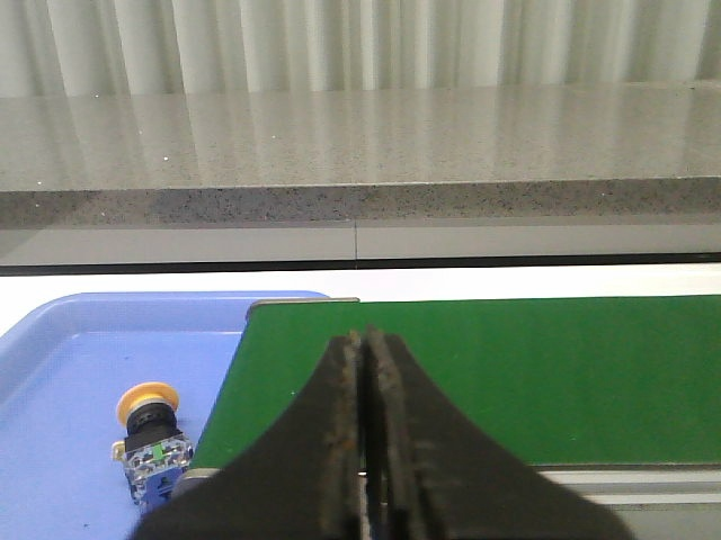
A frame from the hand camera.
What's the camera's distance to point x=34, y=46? Depth: 104.0cm.
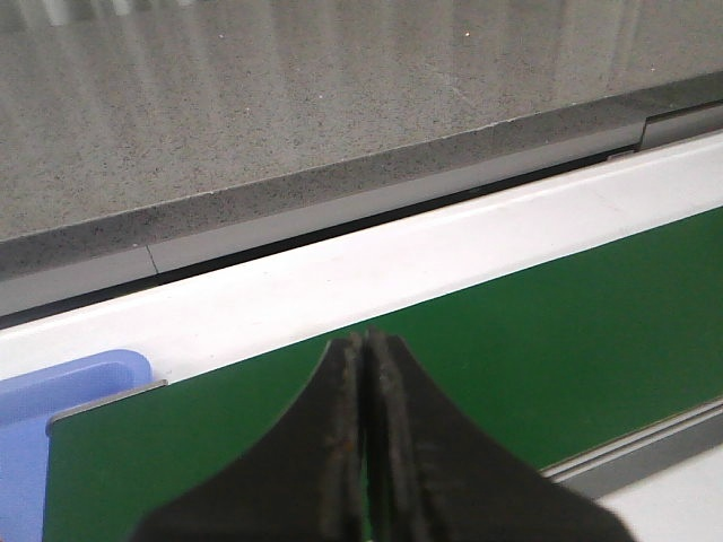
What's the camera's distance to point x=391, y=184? Depth: 60.0cm.
